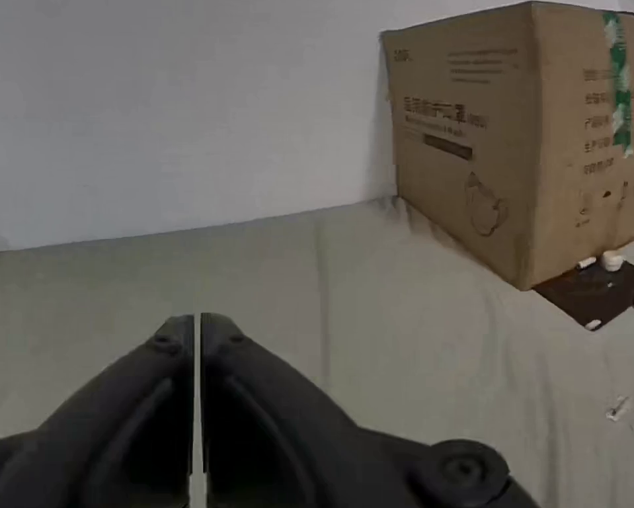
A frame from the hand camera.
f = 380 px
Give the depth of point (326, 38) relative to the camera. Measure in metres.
Approximately 0.944 metres
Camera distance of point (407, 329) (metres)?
Approximately 0.625 metres
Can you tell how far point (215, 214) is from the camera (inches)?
Approximately 42.4 inches
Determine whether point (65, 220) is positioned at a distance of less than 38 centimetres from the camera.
No
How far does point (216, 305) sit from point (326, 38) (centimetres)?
Approximately 77.2 centimetres
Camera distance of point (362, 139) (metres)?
Approximately 1.103 metres
